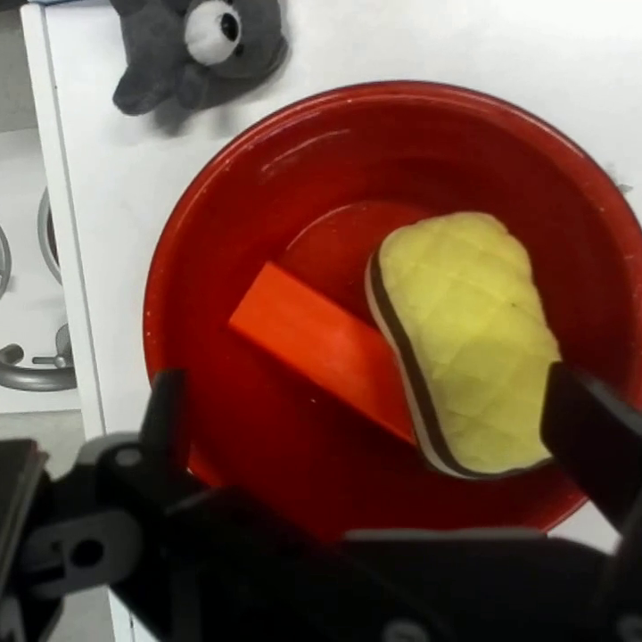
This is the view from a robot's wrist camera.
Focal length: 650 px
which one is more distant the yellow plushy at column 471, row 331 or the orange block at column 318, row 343 My answer is the orange block.
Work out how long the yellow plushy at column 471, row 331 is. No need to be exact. I make the yellow plushy at column 471, row 331 about 85mm.
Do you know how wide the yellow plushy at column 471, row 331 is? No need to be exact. Roughly 47mm.
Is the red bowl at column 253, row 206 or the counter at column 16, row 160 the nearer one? Closer: the red bowl
